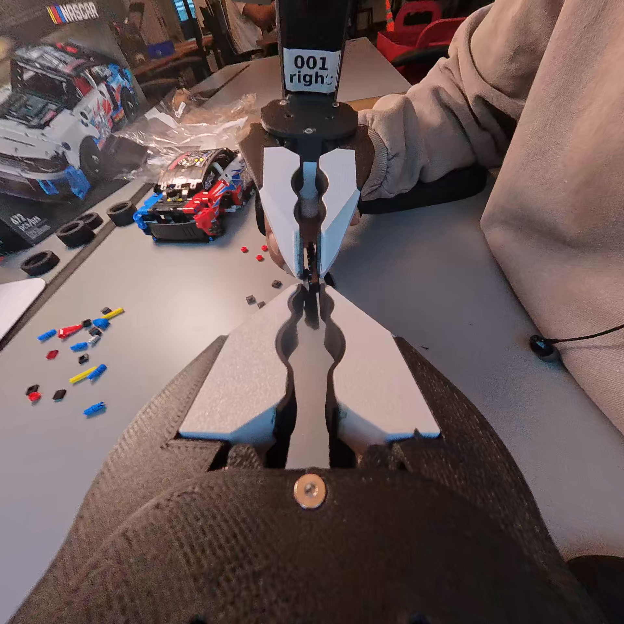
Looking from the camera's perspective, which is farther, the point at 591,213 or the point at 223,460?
the point at 591,213

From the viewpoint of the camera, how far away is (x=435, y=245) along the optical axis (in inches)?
11.26

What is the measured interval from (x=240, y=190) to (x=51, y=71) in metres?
0.375

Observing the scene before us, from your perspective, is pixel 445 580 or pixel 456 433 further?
pixel 456 433

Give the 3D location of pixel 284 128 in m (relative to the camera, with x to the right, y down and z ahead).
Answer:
(-0.019, -0.131, 0.186)

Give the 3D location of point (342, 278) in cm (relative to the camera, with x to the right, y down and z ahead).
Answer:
(3.2, -3.6, 27.6)

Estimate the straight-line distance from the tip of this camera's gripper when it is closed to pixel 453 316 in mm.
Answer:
142

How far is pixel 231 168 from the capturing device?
0.400 metres

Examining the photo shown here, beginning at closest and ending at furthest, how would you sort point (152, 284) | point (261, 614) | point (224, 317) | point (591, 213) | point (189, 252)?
point (261, 614) → point (591, 213) → point (224, 317) → point (152, 284) → point (189, 252)

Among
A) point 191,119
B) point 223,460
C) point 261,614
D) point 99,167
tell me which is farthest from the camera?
point 191,119

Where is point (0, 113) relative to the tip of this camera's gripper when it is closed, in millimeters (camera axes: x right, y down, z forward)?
(-452, -273, 227)

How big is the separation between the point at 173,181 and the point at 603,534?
501mm

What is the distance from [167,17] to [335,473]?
6156mm

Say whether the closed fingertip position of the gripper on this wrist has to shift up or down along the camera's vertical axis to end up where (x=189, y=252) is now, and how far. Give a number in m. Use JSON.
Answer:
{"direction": "up", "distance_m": 0.066}

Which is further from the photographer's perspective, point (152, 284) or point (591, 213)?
point (152, 284)

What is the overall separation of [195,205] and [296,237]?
0.251 meters

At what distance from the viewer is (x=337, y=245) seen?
15.3 cm

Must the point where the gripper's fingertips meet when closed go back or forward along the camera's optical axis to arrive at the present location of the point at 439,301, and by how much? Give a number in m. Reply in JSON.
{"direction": "forward", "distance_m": 0.084}

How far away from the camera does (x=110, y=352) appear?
25.9cm

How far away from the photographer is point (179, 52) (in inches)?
114.42

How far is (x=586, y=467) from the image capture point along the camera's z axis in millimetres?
147

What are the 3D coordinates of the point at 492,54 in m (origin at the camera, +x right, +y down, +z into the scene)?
(0.172, -0.245, 0.249)

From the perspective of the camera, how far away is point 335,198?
16.1 cm

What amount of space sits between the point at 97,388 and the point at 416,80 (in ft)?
3.877

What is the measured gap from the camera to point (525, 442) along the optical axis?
159mm

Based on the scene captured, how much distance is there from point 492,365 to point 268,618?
208mm

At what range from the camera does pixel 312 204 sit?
220 mm
